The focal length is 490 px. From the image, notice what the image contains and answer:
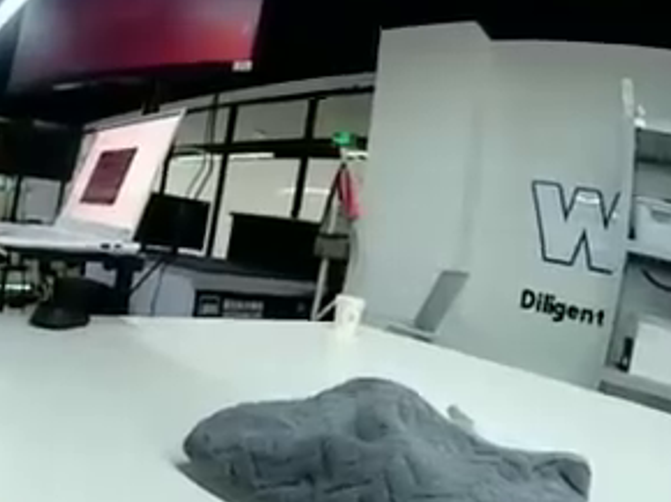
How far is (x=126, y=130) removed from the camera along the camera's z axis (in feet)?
2.829

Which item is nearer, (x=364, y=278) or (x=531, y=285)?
(x=531, y=285)

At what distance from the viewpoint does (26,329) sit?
1.839ft

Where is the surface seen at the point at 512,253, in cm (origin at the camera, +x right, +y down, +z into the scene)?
(105.2, -0.7, 277.0)

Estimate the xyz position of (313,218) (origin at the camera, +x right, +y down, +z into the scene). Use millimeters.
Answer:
(-183, -276, 4204)

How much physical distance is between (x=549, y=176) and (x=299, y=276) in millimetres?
1741

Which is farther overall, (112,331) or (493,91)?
(493,91)

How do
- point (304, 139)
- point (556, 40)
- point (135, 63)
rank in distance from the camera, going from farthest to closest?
point (304, 139), point (556, 40), point (135, 63)

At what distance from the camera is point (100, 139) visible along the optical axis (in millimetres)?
928

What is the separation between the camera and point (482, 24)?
9.436ft

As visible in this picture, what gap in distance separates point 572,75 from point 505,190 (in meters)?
0.874

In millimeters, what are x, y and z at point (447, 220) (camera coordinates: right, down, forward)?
(665, -183, 2839)

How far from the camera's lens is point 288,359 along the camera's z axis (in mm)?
736

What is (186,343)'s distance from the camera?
702 millimetres

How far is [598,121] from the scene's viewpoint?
8.330ft

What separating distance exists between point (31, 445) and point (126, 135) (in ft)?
2.335

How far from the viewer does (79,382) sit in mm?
422

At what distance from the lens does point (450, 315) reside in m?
2.939

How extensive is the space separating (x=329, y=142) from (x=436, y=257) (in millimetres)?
1775

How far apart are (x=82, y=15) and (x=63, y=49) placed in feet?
0.260

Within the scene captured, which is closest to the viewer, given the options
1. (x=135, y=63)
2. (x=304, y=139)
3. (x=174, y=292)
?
(x=135, y=63)

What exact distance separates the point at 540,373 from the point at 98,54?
265.2cm

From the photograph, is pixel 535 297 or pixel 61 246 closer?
pixel 61 246
